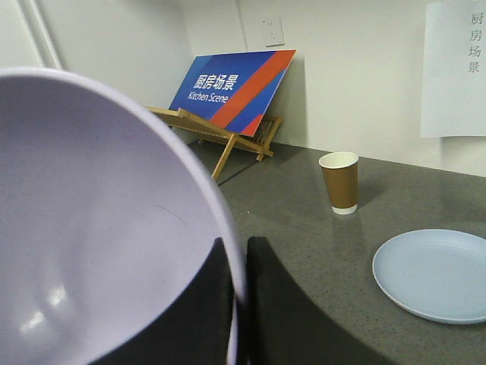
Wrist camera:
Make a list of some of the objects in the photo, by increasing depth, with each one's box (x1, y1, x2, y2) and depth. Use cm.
1. light blue plate: [373, 230, 486, 324], 66.3 cm
2. brown paper cup: [319, 152, 358, 214], 85.6 cm
3. white paper sheet: [421, 0, 486, 138], 86.2 cm
4. wooden stand: [147, 107, 282, 179], 115.1 cm
5. white wall switch: [260, 15, 285, 46], 124.2 cm
6. blue and red sign: [169, 50, 295, 136], 129.7 cm

